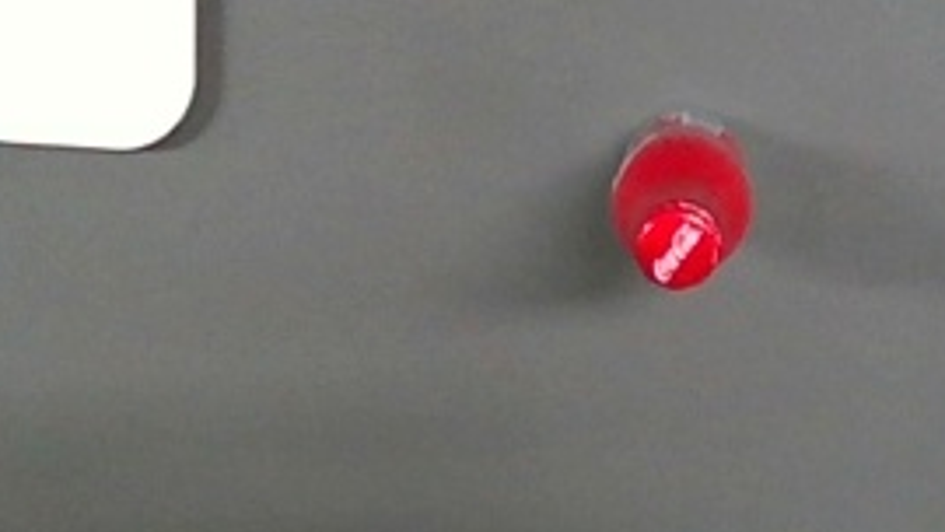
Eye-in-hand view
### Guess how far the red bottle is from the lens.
47.5 cm.

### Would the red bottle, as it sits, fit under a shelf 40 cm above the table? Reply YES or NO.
YES

